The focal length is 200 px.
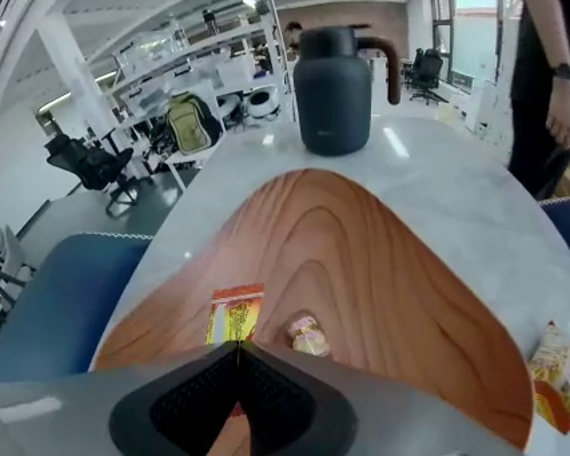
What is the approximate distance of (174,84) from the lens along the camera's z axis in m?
1.420

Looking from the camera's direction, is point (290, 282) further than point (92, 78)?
No

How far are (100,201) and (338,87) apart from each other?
3172 millimetres

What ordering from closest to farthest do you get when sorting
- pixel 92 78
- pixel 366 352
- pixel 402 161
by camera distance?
pixel 366 352, pixel 402 161, pixel 92 78

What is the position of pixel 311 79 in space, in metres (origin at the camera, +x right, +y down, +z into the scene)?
(0.051, -0.237, 0.293)

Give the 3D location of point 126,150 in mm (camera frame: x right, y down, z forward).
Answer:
(-1688, -899, 1726)

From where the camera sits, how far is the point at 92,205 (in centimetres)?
207.5

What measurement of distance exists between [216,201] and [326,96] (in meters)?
0.251

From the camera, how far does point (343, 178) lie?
17.2 centimetres

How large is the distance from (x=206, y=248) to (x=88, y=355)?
0.242 meters

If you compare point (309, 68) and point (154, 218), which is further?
point (154, 218)

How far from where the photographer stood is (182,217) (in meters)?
0.316

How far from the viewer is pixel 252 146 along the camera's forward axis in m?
0.468

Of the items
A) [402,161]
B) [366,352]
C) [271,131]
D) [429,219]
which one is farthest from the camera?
[271,131]

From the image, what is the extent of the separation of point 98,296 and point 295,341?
0.281 meters

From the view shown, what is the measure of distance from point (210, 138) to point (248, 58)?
0.820 metres

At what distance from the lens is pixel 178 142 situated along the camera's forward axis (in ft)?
4.081

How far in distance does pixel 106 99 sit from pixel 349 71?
9.019ft

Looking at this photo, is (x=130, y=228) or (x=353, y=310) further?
(x=130, y=228)

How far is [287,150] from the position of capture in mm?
427

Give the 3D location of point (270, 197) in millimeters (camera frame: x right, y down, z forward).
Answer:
(-13, -28, 184)

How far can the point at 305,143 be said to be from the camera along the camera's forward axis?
0.404 meters

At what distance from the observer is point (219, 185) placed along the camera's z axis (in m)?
0.369
